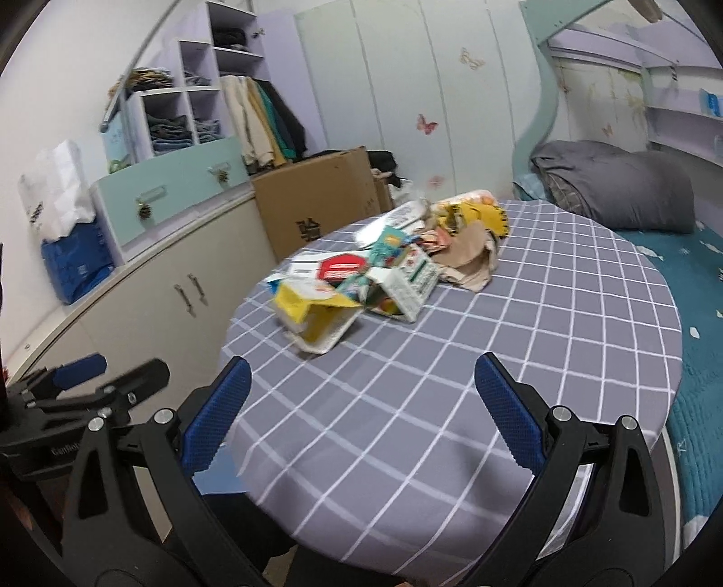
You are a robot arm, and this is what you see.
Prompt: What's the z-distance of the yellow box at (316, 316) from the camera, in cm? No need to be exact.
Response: 25 centimetres.

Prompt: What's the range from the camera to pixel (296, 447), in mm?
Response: 159 millimetres.

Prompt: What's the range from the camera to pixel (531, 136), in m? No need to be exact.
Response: 1.25 metres.

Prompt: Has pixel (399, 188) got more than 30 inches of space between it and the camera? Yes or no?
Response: Yes.

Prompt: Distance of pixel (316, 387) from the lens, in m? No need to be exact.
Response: 0.21 metres.

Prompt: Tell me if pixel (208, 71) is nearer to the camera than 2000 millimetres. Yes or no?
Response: Yes.

